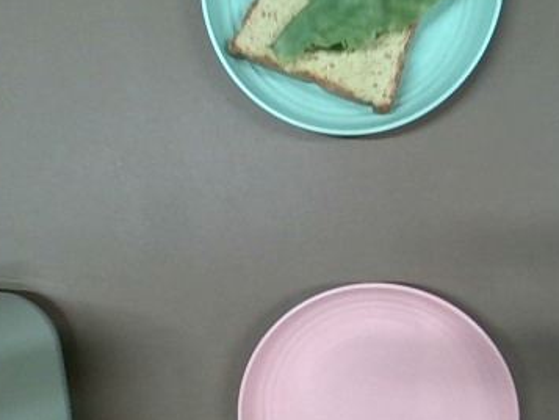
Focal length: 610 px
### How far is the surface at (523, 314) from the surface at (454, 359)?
Best guess: 59 millimeters.

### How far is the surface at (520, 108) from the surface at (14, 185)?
Best guess: 374 millimeters.

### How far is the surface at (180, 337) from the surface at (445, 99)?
Best guess: 260 millimeters.

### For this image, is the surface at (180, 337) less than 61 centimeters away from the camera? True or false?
true

